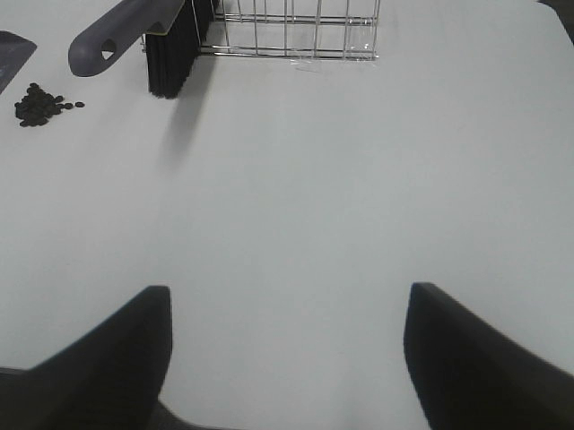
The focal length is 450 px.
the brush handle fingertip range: 360 mm
